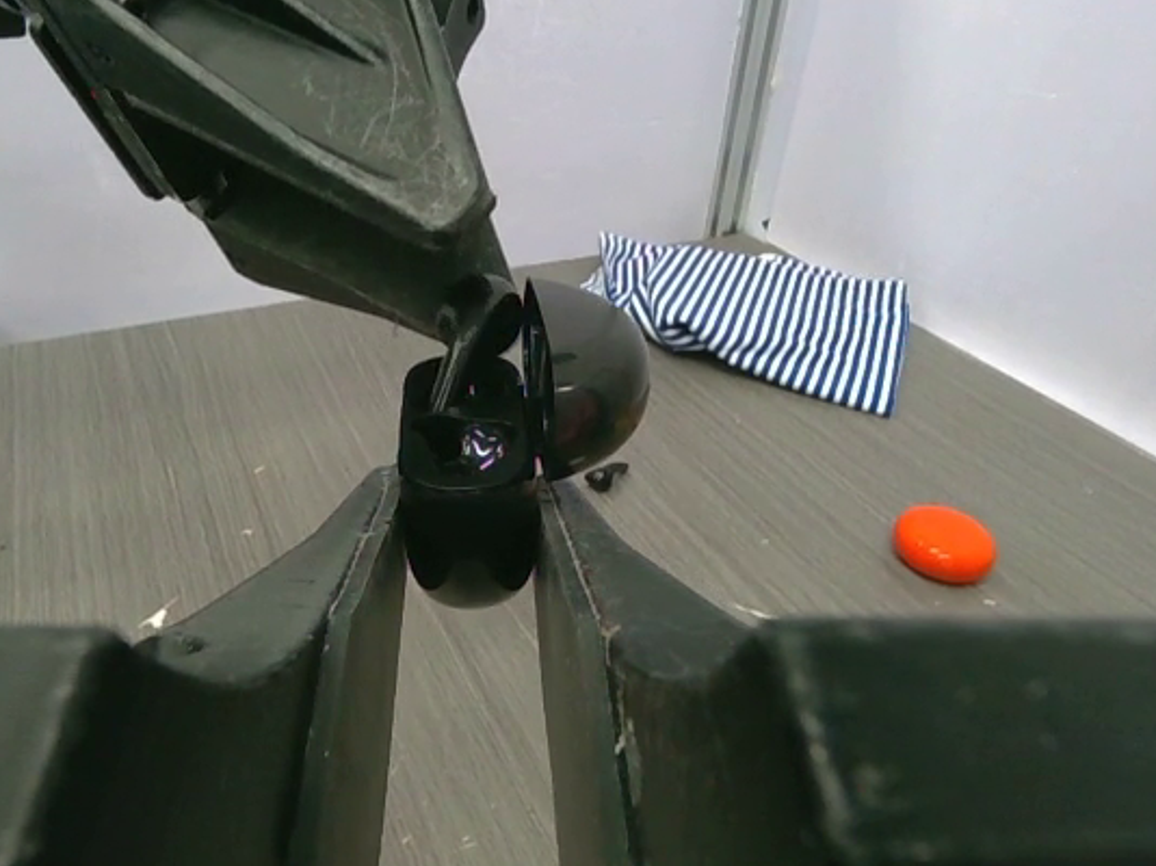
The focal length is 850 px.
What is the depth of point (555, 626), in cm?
9.8
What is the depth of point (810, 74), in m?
0.785
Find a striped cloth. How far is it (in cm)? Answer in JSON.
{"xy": [804, 327], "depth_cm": 64.9}
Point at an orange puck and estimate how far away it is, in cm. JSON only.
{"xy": [942, 544], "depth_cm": 43.7}
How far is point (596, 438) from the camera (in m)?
0.118
